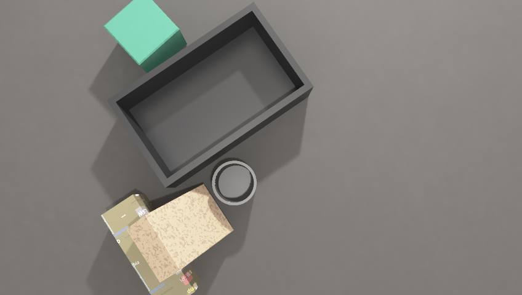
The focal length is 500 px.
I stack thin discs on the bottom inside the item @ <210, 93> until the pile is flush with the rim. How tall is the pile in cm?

5.2 cm

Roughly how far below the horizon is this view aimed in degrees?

85 degrees

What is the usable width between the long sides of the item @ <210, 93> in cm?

9.5 cm

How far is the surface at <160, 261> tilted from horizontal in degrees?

34 degrees

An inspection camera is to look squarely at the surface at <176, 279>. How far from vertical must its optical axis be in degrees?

0 degrees

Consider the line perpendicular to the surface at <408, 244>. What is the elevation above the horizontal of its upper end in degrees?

90 degrees

